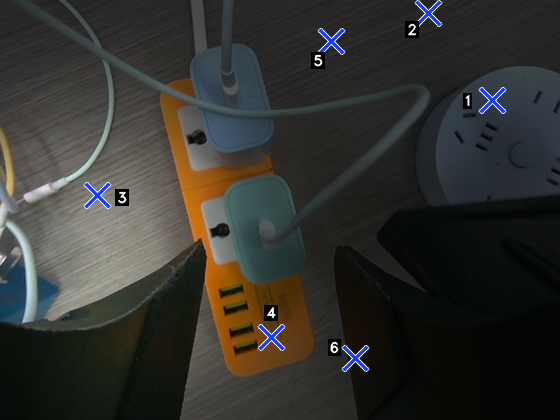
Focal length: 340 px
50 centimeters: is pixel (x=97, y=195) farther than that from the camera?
no
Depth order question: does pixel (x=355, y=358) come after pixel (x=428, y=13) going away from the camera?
no
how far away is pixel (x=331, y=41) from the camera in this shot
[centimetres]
21.3 centimeters
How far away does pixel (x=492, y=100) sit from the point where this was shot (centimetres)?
19.1 centimeters
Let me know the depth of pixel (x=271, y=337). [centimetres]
18.0 centimeters
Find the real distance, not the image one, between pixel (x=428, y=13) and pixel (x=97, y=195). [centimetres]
23.5 centimeters
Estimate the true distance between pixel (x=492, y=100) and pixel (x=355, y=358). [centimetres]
16.5 centimeters
